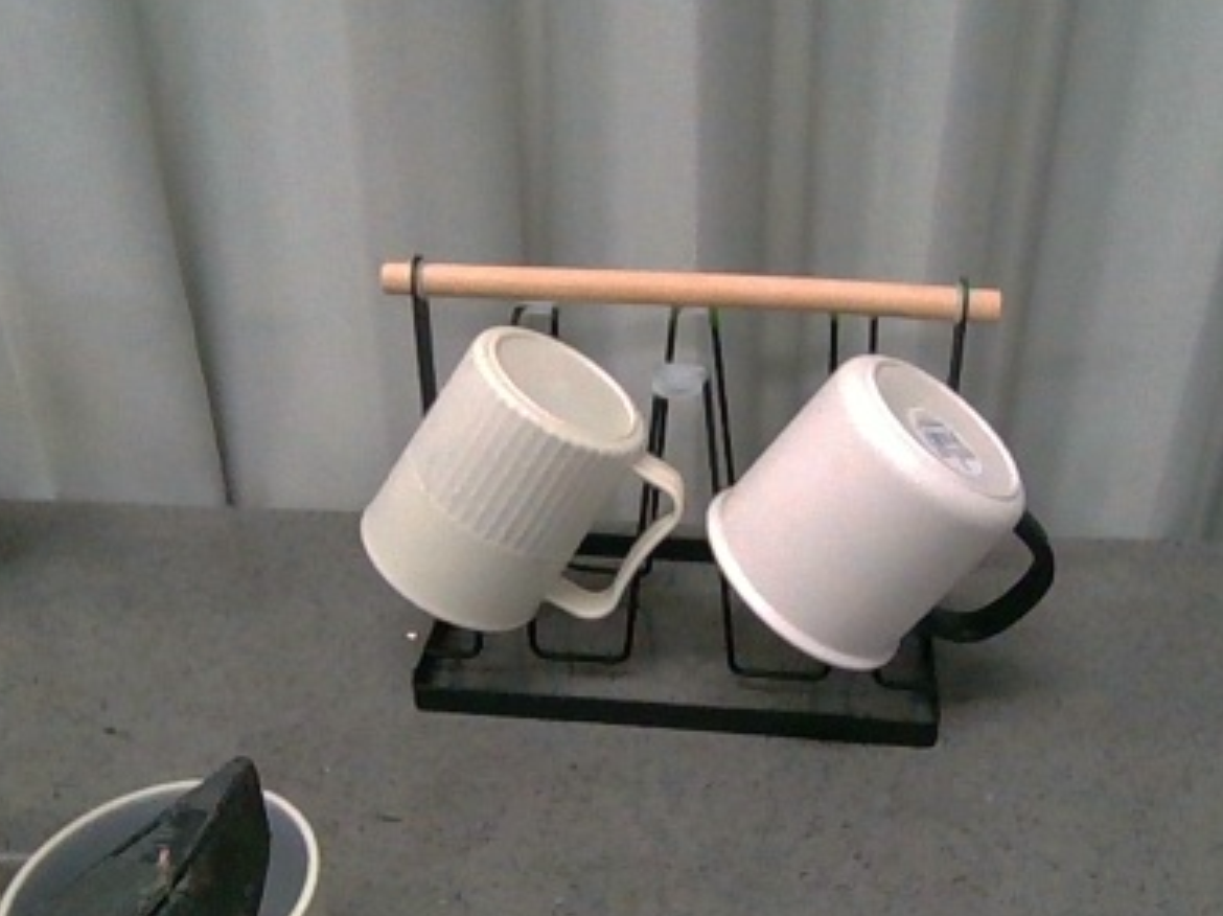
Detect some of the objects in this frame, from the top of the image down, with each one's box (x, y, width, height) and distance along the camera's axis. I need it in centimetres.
black metal mug rack: [383, 257, 671, 490], 57.5 cm
white cup: [361, 326, 323, 305], 46.7 cm
white mug: [706, 354, 348, 317], 43.4 cm

